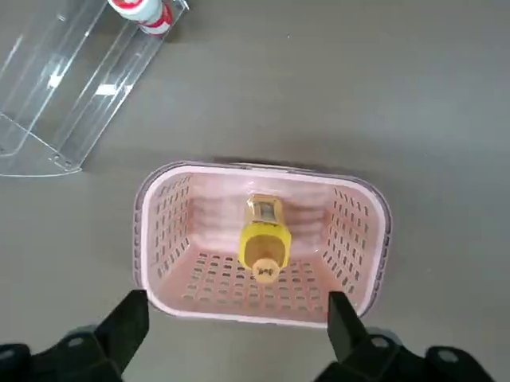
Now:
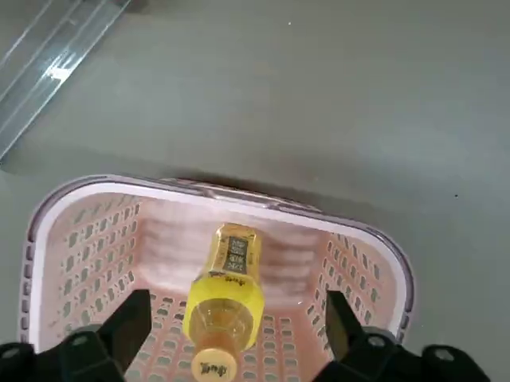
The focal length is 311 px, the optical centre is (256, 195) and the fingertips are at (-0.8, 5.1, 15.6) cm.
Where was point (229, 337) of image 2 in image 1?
[272, 254]
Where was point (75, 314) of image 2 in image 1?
[161, 262]
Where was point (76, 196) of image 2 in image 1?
[166, 175]
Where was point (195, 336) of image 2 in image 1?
[249, 257]
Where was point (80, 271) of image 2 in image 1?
[161, 232]
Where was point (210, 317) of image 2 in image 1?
[258, 244]
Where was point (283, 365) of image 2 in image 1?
[308, 290]
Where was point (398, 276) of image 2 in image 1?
[379, 210]
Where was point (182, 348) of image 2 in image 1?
[233, 284]
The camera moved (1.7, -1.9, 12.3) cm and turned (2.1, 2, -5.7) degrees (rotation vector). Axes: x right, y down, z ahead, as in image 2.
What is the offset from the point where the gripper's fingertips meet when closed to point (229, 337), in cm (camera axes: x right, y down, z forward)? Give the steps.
Match in image 1: (272, 254)
Lens distortion: small
Without the rotation = (272, 254) rotated by (-2.1, -2, 5.7) degrees = (255, 267)
Shift in y = 267 − 337 = -70 px
Pixels from centre = 267 − 195 = 72 px
Depth = (focal length × move down − pixels from centre × move ahead) ÷ shift = (311 × (-1.9) − 72 × 12.3) ÷ (-70) = (-590.9 − 885.6) ÷ (-70) = -1476.5 ÷ (-70) = 21.1 cm
Right of the camera = (x − centre x) × depth ÷ focal length = (229 − 256) × 21.1 ÷ 311 = -1.8 cm
Down from the camera = (y − centre y) × depth ÷ focal length = (337 − 195) × 21.1 ÷ 311 = 9.6 cm
From the fingertips = (right, down, depth) − fingertips = (-1.8, 9.6, 21.1) − (-0.8, 5.1, 15.6) = (-1.0, 4.5, 5.5) cm
Between the fingers? no
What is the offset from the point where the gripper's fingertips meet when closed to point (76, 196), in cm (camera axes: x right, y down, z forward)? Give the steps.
Match in image 1: (166, 175)
Lens distortion: small
Without the rotation = (166, 175) rotated by (-2.1, -2, 5.7) degrees = (156, 177)
Shift in x = 156 − 76 = 80 px
Pixels from centre = 156 − 256 = -100 px
Depth = (focal length × move right − pixels from centre × move ahead) ÷ shift = (311 × 1.7 − (-100) × 12.3) ÷ 80 = (528.7 − (-1230)) ÷ 80 = 1758.7 ÷ 80 = 22.0 cm
Right of the camera ≈ -12.9 cm
Down from the camera ≈ 0.1 cm
From the fingertips = (right, down, depth) − fingertips = (-12.9, 0.1, 22.0) − (-0.8, 5.1, 15.6) = (-12.1, -5.0, 6.4) cm
Between the fingers? no
